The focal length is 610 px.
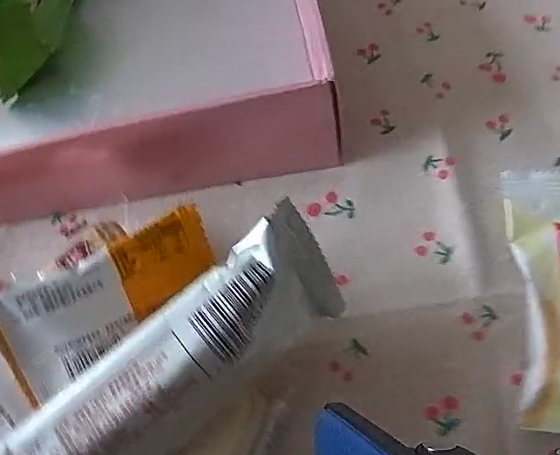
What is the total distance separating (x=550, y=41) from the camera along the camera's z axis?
249mm

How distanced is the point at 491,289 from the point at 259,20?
0.543 feet

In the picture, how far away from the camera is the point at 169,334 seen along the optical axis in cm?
15.4

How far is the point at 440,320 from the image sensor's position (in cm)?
19.5

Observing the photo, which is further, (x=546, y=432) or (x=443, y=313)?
(x=443, y=313)

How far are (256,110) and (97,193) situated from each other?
0.075 meters

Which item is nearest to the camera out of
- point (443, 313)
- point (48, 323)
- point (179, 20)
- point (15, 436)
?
point (15, 436)

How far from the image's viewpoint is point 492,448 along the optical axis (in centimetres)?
17.0

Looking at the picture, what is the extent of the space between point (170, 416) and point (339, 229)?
3.74 inches

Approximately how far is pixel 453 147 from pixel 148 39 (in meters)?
0.156

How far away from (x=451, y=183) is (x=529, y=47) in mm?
85

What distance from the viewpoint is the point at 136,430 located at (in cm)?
15.0

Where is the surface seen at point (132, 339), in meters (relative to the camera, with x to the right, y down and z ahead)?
(-0.039, 0.030, 0.158)

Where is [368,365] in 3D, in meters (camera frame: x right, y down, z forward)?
(0.029, 0.043, 0.191)

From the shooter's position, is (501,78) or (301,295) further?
(501,78)

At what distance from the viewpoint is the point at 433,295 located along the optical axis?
20.0 centimetres

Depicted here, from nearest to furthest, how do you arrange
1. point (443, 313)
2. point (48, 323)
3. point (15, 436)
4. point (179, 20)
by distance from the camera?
point (15, 436) < point (48, 323) < point (443, 313) < point (179, 20)

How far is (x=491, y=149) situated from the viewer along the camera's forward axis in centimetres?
22.5

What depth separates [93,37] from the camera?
0.300 meters

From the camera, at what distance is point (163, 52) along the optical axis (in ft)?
0.929

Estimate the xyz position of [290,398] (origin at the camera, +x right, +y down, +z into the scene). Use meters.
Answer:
(0.004, 0.054, 0.189)

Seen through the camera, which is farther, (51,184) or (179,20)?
(179,20)

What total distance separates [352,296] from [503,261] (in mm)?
55
